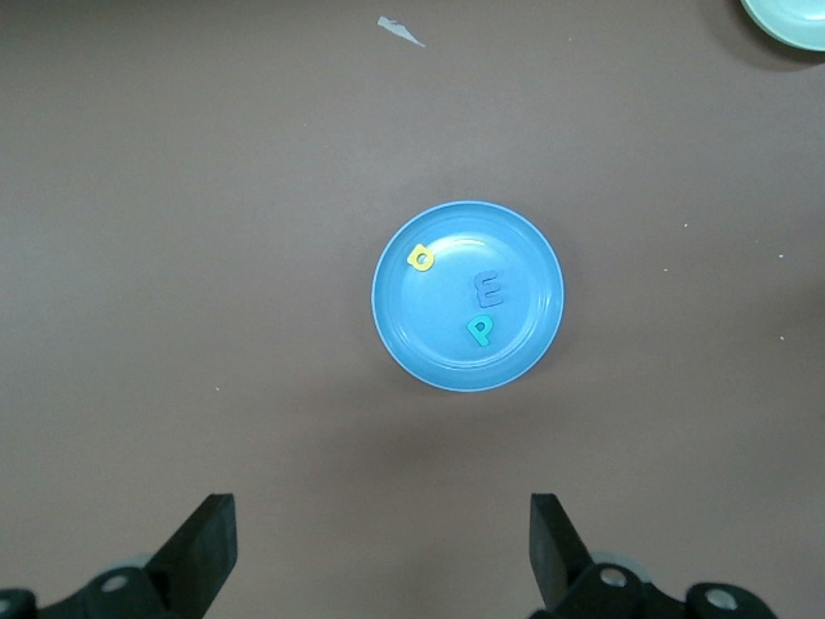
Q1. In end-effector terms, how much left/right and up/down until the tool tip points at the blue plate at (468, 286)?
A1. right 6.5 centimetres; up 6.0 centimetres

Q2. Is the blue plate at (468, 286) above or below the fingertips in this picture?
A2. above

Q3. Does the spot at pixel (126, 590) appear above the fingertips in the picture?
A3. no

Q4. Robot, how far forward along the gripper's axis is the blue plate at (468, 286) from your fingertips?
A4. approximately 37.3 centimetres

